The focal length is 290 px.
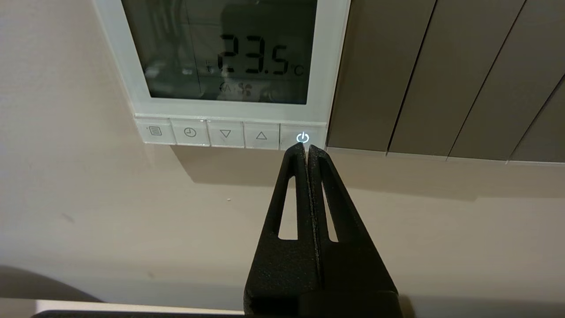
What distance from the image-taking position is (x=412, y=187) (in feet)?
0.57

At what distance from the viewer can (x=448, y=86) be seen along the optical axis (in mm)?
113

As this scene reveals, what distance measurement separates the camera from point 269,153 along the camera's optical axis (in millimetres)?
161

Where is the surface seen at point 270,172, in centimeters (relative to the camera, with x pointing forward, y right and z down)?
(17.1, -0.8, 0.6)

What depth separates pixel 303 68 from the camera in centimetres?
10.9

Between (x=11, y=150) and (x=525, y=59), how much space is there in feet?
0.85

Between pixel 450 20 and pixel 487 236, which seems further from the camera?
pixel 487 236

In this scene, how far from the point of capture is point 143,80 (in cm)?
11.5

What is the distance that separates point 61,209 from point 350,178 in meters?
0.20

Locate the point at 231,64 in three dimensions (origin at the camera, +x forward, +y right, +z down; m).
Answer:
(0.109, -0.020, -0.038)

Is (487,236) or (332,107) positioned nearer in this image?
(332,107)

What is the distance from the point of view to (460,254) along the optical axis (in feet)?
0.74

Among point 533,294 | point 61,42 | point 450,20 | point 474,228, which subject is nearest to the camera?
point 450,20

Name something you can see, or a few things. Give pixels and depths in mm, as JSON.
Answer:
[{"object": "power button", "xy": [303, 138], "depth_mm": 129}, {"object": "clock key", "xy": [190, 132], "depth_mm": 130}, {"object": "display", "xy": [247, 58], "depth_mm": 107}, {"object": "wall control panel", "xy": [225, 66], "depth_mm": 110}, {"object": "menu key", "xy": [155, 131], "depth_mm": 131}]

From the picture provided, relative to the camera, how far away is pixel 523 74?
10.9 cm

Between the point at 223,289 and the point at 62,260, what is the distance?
14.8cm

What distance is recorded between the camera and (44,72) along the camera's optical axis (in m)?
0.13

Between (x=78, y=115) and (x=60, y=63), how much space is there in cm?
2.9
